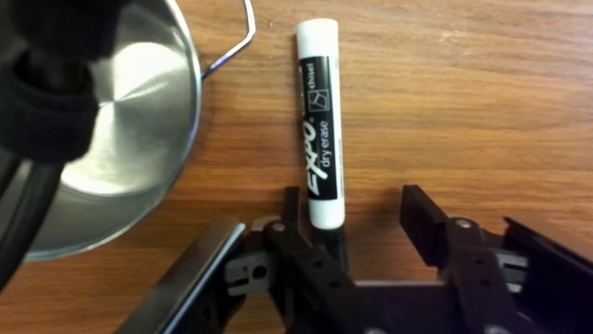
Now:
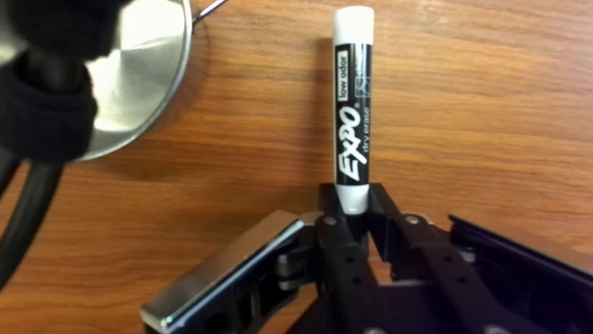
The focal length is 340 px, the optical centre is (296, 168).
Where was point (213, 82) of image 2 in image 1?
[219, 131]
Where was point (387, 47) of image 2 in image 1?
[409, 83]
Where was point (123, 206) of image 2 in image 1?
[120, 277]
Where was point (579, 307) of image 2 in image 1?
on the gripper
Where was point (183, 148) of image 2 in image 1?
[188, 207]
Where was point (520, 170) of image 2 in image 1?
[561, 208]
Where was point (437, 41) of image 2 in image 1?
[463, 74]
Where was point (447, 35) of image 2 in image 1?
[474, 68]
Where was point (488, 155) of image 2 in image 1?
[526, 194]
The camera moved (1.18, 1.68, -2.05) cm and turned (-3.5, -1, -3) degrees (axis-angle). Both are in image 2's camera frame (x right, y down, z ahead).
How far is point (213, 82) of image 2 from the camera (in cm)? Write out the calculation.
In image 1: (219, 131)
Lens distortion: small
Corrected for the turn = (219, 131) rotated by (3.5, 1, 3) degrees = (227, 106)
Shift in y = 106 - 82 = 24 px
Pixels from centre = 106 - 168 = -62 px
Depth = (focal length × move down - pixels from centre × move ahead) / shift = (340 × 1.68 - (-62) × (-2.05)) / 24 = (571.2 - 127.1) / 24 = 444.1 / 24 = 18.5 cm
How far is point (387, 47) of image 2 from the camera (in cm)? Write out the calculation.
In image 1: (409, 83)
Lens distortion: small
Corrected for the turn = (409, 83) rotated by (3.5, 1, 3) degrees = (423, 66)
Shift in x = 423 - 387 = 36 px
Pixels from centre = 423 - 296 = 127 px
Depth = (focal length × move right - pixels from centre × move ahead) / shift = (340 × 1.18 - 127 × (-2.05)) / 36 = (401.2 - (-260.35)) / 36 = 661.55 / 36 = 18.4 cm
